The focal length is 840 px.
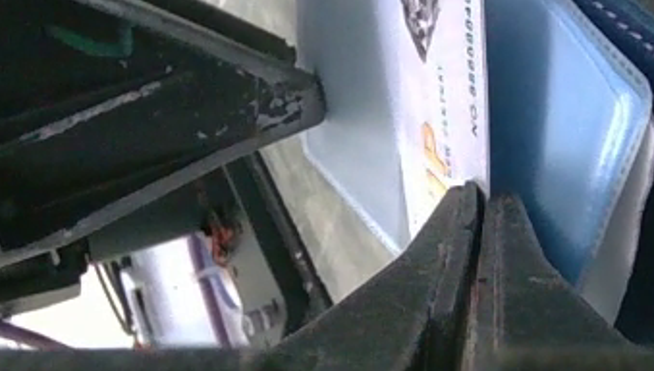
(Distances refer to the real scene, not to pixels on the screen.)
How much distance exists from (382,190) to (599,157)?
8.1 centimetres

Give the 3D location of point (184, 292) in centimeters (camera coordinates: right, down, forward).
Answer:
(-9.4, 7.3, 62.8)

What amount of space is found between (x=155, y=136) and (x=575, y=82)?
0.112 metres

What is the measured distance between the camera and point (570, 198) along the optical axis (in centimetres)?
12.9

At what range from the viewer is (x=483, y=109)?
0.141 m

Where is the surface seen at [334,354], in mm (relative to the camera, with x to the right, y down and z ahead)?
(1, 15, 79)

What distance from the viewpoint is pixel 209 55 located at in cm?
20.0

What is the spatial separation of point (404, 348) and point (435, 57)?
0.084 metres

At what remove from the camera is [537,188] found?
13.7 cm

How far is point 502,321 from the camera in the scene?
85 mm

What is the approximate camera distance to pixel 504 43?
14.0cm

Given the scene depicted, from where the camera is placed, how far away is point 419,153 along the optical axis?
0.172m

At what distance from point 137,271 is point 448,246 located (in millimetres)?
702

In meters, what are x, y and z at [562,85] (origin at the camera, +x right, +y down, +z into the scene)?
(0.037, -0.015, 0.127)

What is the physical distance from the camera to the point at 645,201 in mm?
129

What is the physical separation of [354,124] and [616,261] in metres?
0.088

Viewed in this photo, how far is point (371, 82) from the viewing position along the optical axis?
186 mm
